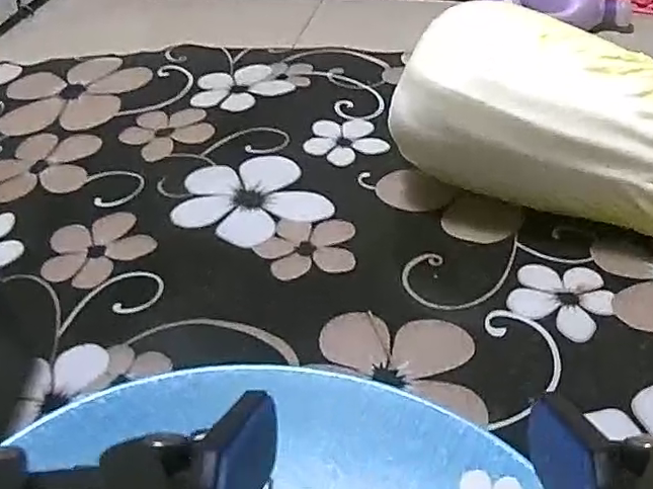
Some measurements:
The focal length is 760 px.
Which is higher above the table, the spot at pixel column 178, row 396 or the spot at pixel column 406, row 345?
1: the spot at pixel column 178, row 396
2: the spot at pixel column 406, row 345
1
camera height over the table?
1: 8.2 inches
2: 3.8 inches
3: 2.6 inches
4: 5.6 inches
1
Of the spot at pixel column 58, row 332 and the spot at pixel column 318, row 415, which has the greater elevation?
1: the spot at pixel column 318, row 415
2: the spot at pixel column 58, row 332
1
